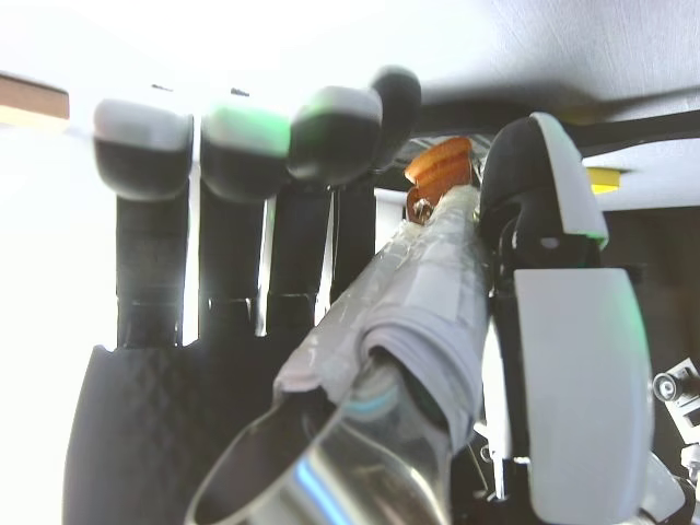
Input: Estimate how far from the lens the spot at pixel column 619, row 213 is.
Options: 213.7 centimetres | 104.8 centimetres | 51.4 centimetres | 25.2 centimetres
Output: 51.4 centimetres
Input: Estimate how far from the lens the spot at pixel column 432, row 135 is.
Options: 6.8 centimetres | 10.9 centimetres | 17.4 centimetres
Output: 17.4 centimetres
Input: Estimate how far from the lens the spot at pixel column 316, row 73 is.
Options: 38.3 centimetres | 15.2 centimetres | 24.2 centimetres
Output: 15.2 centimetres
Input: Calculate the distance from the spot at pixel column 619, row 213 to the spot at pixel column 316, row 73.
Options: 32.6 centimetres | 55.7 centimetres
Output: 55.7 centimetres
